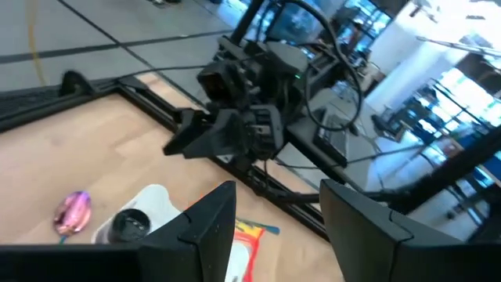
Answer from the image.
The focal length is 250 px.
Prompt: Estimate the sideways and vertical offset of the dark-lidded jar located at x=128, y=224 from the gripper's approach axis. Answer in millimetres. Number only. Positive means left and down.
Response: 156, 135

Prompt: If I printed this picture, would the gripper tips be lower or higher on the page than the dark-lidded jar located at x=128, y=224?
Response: higher

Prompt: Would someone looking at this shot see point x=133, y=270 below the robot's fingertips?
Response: yes

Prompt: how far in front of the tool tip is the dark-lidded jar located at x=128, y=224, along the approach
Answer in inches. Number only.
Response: 6

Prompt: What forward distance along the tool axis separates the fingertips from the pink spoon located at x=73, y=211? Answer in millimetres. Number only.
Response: 209

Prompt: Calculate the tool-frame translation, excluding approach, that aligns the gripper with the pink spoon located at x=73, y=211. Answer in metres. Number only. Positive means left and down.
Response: 0.27, 0.16

